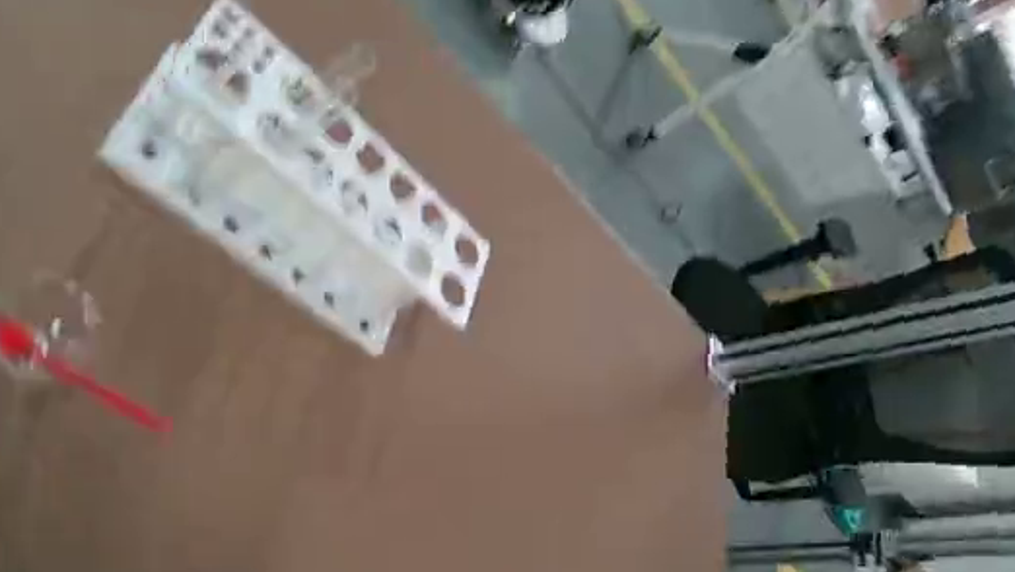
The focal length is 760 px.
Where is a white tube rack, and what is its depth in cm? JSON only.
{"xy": [232, 133], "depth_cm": 38.3}
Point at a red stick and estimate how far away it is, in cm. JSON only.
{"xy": [12, 337], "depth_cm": 38.0}
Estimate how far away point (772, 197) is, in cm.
342.1
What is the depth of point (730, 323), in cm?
180.2
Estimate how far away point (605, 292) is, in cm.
79.2
